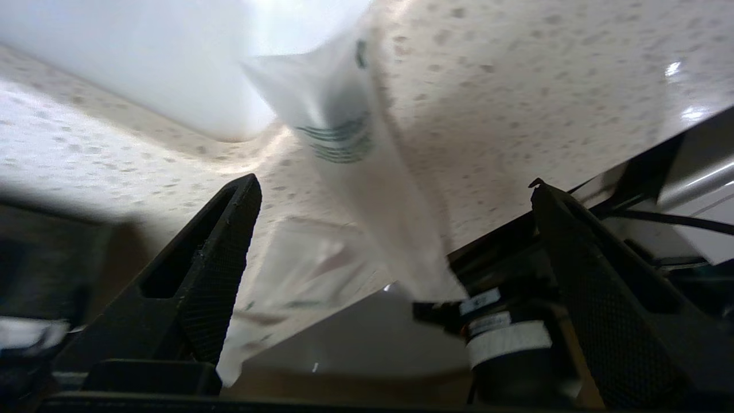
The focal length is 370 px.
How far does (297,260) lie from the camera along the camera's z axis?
206 mm

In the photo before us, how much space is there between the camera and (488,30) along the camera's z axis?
0.113 metres

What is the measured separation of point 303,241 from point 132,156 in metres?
0.085

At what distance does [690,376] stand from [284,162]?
0.134m

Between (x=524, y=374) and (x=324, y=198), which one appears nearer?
(x=324, y=198)

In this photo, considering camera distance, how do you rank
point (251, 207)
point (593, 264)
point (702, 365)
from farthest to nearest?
point (251, 207) > point (593, 264) > point (702, 365)

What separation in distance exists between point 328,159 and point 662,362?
0.112m

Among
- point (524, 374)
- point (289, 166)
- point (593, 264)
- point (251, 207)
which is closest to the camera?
point (593, 264)

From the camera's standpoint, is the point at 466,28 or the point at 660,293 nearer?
the point at 660,293

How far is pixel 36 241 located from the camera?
14.4cm

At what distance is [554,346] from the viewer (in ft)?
0.996

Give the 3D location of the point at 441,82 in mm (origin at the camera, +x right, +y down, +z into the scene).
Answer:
(25, -43, 126)

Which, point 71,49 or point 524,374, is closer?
point 71,49

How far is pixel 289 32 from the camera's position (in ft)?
0.447

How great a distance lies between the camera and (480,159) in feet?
0.522

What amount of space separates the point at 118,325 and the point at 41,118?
0.320 feet

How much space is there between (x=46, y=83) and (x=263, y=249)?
0.112 metres

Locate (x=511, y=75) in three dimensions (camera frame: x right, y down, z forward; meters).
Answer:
(0.049, -0.045, 0.126)

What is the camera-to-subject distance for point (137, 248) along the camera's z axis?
7.62 inches

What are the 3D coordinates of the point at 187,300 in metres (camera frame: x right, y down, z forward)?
(-0.039, 0.020, 0.081)

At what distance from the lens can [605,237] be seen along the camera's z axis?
0.321ft

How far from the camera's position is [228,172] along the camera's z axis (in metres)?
0.155

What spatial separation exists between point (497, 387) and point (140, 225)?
283 mm
